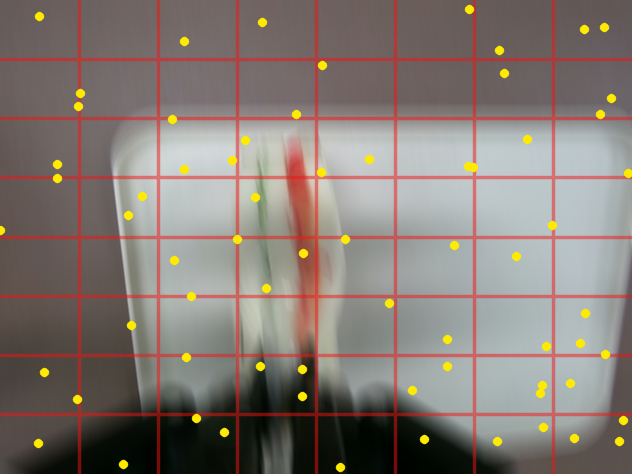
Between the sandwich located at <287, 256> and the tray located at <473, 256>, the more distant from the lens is the tray.
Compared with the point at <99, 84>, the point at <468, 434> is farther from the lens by 84 millimeters.
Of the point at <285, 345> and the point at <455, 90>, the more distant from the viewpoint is the point at <455, 90>.
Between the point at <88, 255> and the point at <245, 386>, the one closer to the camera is the point at <245, 386>.
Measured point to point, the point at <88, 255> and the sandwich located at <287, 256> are 167 millimeters apart.
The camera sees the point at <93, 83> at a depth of 240 millimeters.
